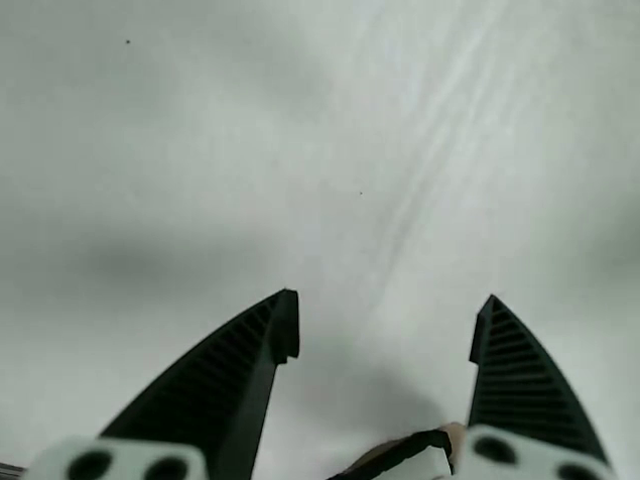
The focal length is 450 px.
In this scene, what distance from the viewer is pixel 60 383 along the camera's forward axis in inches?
8.57

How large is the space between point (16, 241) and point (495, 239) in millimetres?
195

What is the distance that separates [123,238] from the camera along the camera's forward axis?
0.184m

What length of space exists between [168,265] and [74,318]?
0.052 meters

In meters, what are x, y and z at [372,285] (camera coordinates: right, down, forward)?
(0.023, 0.020, 0.199)

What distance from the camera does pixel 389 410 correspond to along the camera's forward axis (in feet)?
0.778

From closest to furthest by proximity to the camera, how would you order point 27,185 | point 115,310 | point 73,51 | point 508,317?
point 508,317 < point 73,51 < point 27,185 < point 115,310

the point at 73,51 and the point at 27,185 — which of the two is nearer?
the point at 73,51

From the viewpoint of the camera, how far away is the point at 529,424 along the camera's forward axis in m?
0.081

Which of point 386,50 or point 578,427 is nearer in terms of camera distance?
point 578,427

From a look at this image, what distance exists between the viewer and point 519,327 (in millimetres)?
108

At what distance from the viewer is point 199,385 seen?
9.3 cm

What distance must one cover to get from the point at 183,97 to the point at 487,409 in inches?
5.32

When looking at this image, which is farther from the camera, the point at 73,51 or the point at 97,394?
the point at 97,394

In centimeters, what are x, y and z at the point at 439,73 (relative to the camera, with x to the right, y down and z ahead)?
(4.2, -5.8, 15.9)

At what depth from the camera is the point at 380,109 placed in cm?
16.4

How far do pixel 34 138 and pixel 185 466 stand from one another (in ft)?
0.467

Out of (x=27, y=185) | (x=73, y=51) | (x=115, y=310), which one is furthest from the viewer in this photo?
(x=115, y=310)

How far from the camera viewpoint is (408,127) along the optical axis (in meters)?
0.167

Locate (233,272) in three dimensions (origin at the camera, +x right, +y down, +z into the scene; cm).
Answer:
(-3.7, 1.4, 19.3)

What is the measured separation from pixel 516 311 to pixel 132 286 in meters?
0.171

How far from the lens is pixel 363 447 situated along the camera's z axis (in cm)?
24.9

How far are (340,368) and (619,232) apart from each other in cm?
13.6
